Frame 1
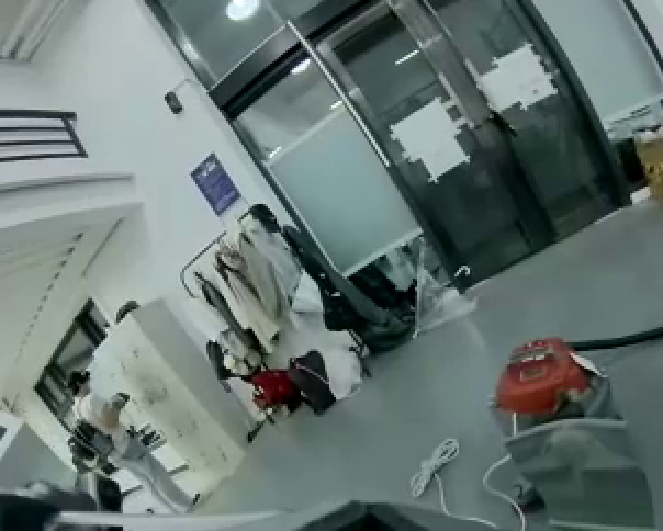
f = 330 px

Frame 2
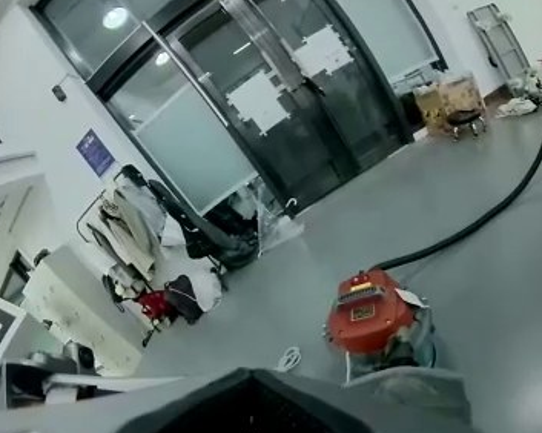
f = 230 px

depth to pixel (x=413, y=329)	0.51 m
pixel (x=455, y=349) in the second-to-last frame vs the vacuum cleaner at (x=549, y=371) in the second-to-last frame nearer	The vacuum cleaner at (x=549, y=371) in the second-to-last frame
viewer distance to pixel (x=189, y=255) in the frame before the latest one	3.00 m
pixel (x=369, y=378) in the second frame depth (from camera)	0.43 m
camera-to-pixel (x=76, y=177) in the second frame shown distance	2.13 m
